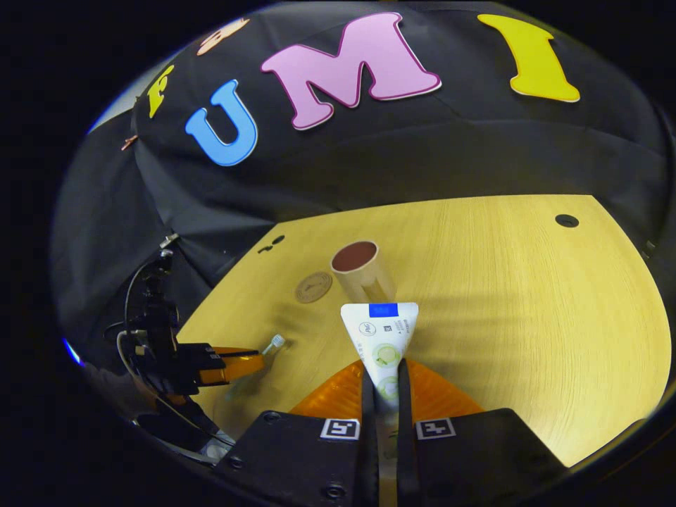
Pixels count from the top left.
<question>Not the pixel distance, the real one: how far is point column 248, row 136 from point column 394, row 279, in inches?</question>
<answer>23.6 in</answer>
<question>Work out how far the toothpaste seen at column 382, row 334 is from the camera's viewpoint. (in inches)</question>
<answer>4.9 in</answer>
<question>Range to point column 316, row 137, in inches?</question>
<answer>19.9 in</answer>
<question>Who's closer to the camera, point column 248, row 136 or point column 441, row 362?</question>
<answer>point column 441, row 362</answer>
